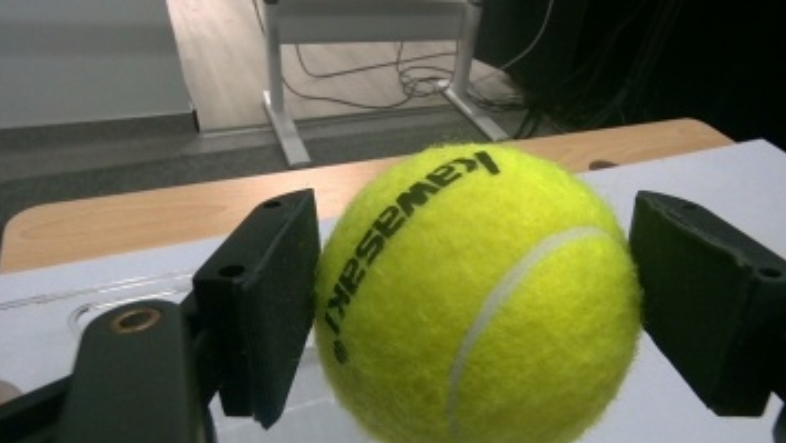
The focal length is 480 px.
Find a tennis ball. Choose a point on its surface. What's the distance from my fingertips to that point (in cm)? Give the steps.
Where the fingertips would meet: pixel (463, 244), depth ≈ 10.8 cm
Tennis ball: pixel (479, 326), depth ≈ 6.5 cm
Forward = object depth − fingertip depth = 6.5 − 10.8 = -4.3 cm
Right of the fingertips ≈ 0.0 cm
Down from the fingertips ≈ 1.3 cm
Straight-line distance = √(forward² + right² + down²) = √((-4.3)² + 0.0² + 1.3²) = 4.5 cm
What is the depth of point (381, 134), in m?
1.867
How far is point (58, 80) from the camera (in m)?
1.440
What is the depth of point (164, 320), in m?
0.070
